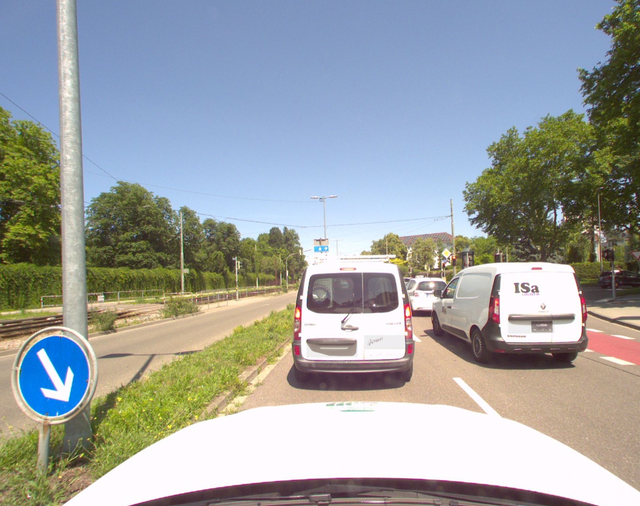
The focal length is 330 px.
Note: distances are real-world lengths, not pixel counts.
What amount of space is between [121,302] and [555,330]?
33.5 metres

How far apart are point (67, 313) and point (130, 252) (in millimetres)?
24039

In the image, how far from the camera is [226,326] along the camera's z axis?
11.6 metres

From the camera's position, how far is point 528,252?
53668 mm

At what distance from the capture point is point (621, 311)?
1146 cm

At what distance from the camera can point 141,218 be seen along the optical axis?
1701 inches

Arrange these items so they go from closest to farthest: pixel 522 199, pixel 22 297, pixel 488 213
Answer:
pixel 22 297, pixel 522 199, pixel 488 213

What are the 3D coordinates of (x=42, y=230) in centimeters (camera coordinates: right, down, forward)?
(-1968, -143, 2559)

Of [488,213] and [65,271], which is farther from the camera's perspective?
[488,213]

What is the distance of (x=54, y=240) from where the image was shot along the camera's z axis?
27.4 metres

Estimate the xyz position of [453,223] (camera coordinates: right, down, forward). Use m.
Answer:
(16.46, -3.50, 39.39)

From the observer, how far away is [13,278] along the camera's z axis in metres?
22.9

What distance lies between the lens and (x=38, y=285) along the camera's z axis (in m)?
24.5

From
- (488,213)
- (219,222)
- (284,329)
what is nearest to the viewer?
(284,329)

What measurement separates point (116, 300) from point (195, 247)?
1663cm

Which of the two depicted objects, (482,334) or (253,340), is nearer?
(482,334)

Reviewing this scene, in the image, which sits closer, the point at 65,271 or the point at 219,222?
the point at 65,271

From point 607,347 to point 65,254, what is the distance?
33073 mm

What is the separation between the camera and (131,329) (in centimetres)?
1203

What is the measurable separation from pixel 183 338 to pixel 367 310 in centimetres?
695

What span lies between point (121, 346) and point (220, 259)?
50.6m

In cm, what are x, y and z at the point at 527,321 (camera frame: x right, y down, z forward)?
(338, 110, 503)

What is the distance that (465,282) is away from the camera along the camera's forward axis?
6.45m
